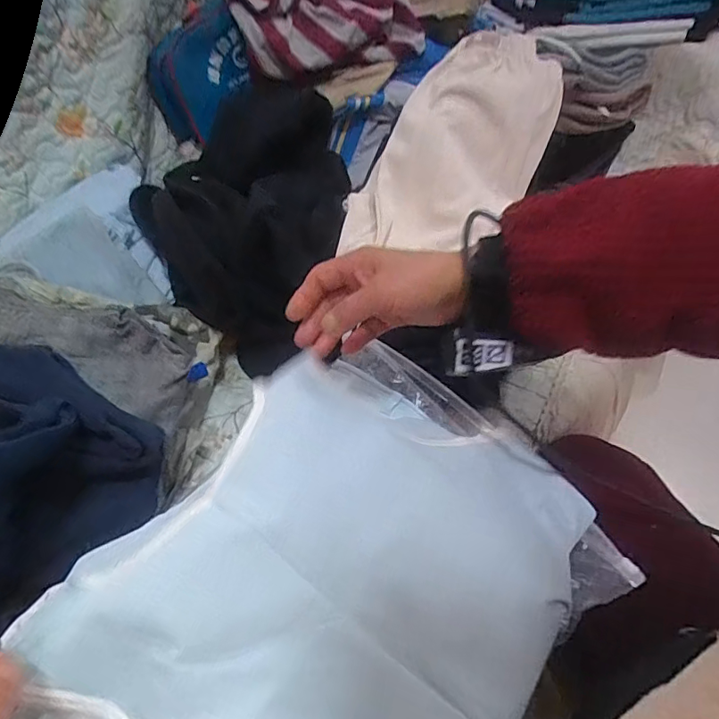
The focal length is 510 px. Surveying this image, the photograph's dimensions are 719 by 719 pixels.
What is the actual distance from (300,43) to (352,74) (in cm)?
9.4

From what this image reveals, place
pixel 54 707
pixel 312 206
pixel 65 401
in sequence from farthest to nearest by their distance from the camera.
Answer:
pixel 312 206 → pixel 65 401 → pixel 54 707

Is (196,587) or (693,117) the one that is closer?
(196,587)

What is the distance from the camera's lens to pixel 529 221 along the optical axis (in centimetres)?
31.3

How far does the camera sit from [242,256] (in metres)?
0.572

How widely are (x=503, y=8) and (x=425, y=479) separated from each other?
3.504 feet

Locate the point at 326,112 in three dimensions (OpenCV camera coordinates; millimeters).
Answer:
(-52, -392, 788)

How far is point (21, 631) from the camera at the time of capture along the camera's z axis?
0.318 meters

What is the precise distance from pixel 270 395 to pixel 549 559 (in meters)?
0.220

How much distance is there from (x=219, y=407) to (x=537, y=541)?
1.236ft

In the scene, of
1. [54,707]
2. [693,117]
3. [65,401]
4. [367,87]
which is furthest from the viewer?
[693,117]

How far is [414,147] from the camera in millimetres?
593

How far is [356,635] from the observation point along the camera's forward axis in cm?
29.6

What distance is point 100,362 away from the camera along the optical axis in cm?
48.1

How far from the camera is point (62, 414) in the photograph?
0.394m

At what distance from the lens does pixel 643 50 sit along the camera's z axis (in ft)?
2.933

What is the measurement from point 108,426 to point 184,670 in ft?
0.723

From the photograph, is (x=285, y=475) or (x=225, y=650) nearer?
(x=225, y=650)

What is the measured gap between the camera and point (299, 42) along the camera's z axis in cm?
73.7

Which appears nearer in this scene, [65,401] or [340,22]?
[65,401]

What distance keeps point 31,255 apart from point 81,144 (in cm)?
22.0

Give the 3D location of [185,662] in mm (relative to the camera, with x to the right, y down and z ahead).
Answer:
(-91, 158, 268)

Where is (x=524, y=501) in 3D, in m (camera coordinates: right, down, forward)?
(0.121, 0.104, 0.378)
